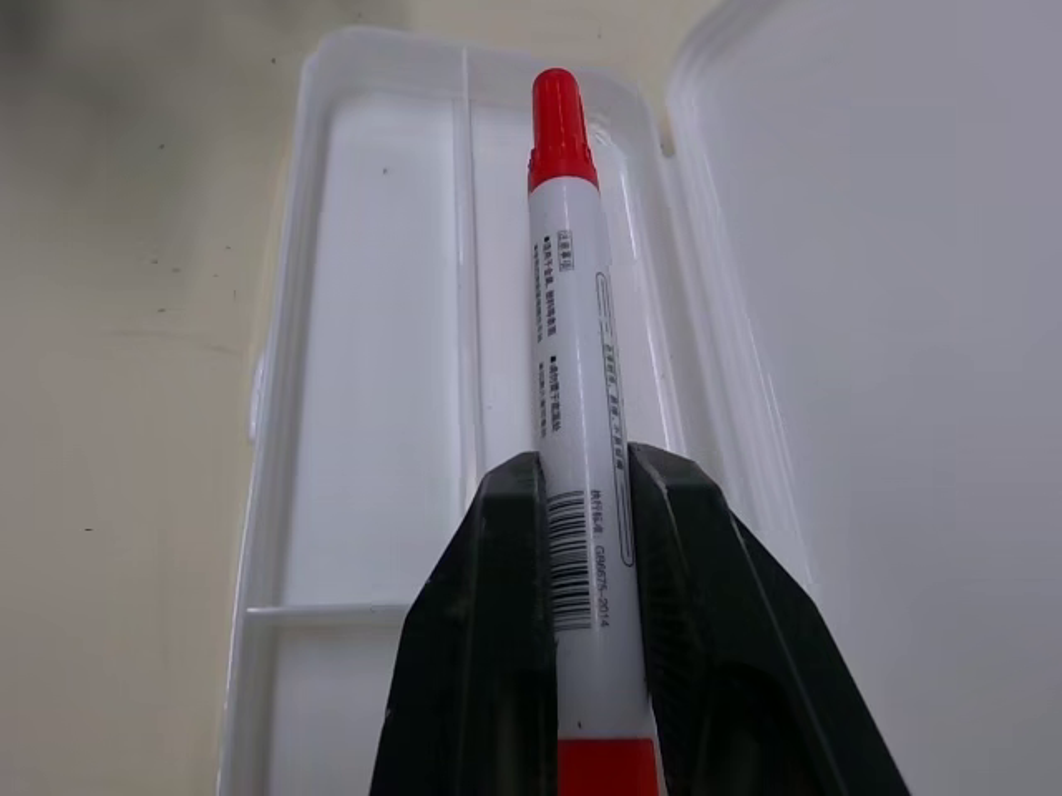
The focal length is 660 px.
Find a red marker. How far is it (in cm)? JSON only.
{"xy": [574, 380], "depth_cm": 9.6}
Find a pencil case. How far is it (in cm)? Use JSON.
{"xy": [380, 431], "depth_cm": 13.4}
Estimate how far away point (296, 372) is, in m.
0.137
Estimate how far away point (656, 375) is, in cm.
15.6
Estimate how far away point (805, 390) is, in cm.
13.1
